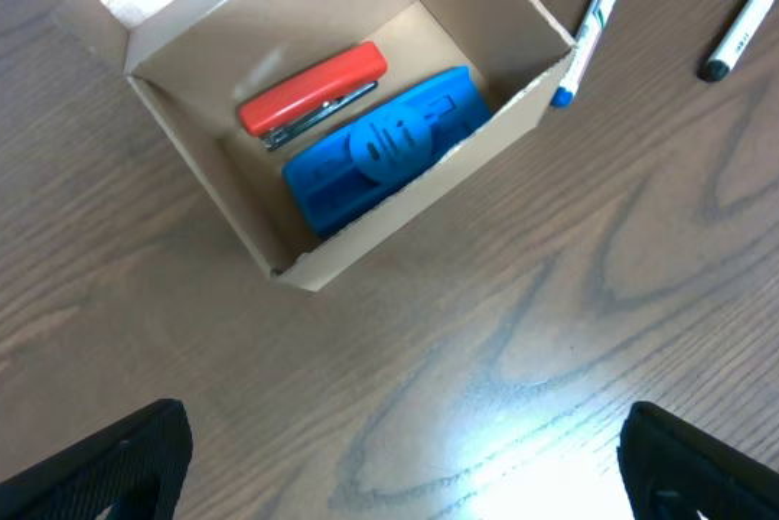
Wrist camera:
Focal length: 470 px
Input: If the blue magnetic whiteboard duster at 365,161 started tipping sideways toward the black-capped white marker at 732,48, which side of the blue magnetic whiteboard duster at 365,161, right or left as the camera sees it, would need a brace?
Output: Right
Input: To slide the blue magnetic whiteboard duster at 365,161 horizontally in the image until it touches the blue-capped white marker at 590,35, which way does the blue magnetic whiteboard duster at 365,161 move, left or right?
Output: Right
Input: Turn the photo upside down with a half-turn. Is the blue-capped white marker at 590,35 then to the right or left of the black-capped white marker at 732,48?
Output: Right
